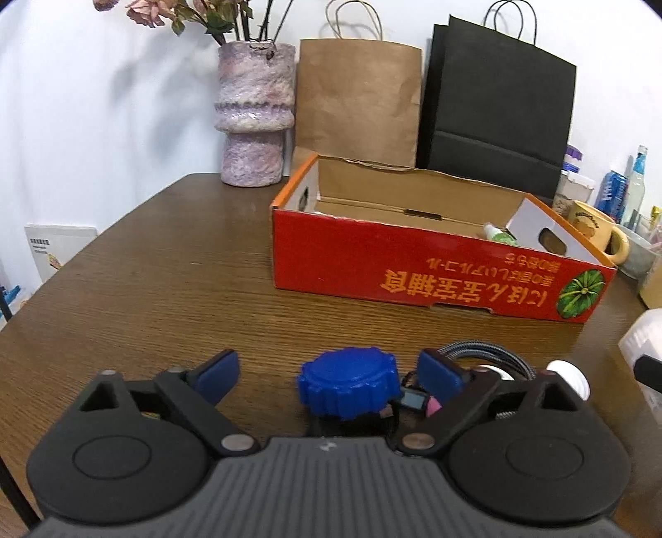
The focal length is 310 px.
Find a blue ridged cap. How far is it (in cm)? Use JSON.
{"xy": [349, 383], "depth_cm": 13.9}
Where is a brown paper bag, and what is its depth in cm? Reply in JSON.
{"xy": [356, 103], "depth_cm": 44.4}
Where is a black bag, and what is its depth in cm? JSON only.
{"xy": [496, 111], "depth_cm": 38.5}
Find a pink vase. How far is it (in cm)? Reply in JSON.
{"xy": [254, 116], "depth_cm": 40.7}
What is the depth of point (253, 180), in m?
0.477
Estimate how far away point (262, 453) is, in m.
0.055
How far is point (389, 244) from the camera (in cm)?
21.9
